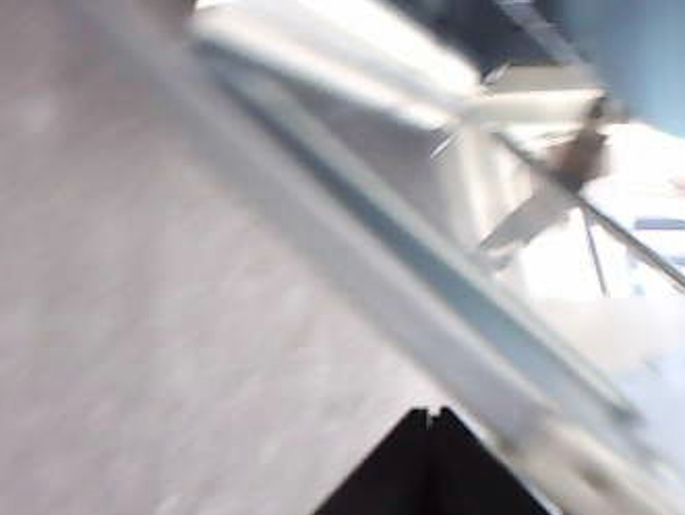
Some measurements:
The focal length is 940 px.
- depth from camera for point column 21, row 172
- 0.232 metres
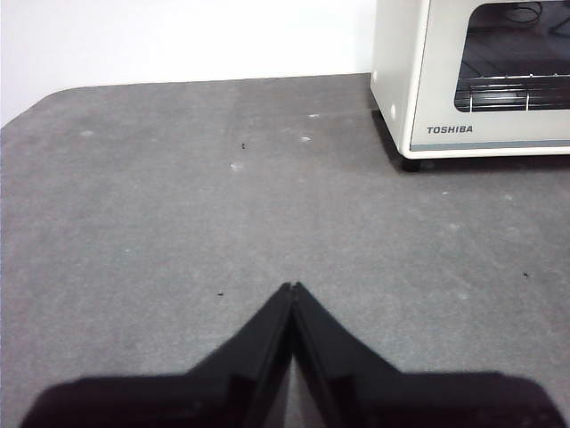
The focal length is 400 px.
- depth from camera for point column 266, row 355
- 0.085 metres
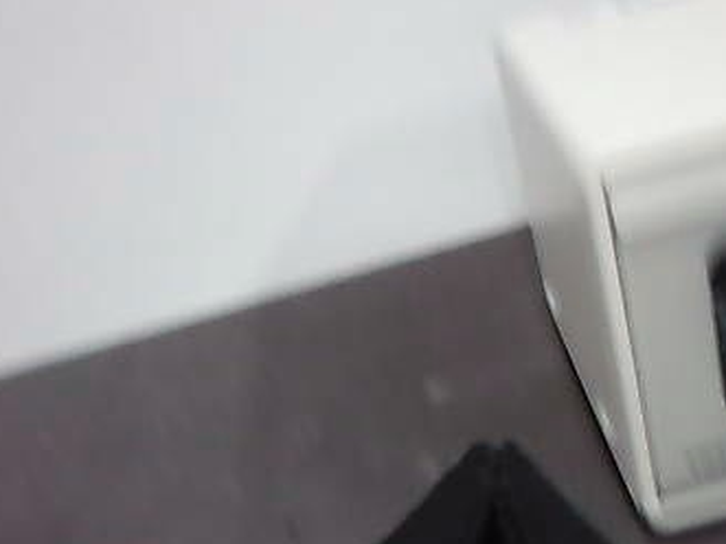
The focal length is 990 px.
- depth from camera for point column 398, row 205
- 0.737 metres
